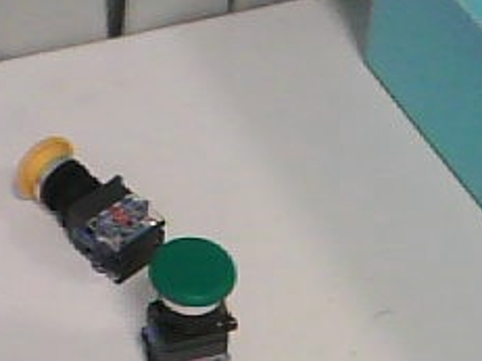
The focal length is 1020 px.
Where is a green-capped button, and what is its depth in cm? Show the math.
Location: (193, 274)
Opposite edges: (149, 273), (234, 273)
Size in the image = 234 - 149 = 85 px
True size ~ 3.7 cm
Distance from the camera = focal length * true size / size in the image = 1020 * 3.7 / 85 = 44.4 cm
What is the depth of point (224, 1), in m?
0.657
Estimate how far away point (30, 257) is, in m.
0.525
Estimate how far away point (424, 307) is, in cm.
54.3
